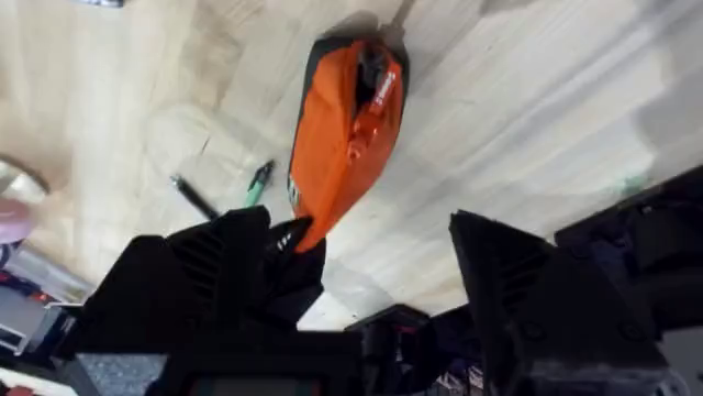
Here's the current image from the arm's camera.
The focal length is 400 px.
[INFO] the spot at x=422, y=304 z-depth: 69.3 cm.
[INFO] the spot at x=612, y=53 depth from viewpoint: 28.7 cm.
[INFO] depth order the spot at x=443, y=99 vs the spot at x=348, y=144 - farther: The spot at x=443, y=99.
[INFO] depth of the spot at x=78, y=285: 83.7 cm.
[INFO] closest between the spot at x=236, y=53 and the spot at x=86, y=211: The spot at x=236, y=53.
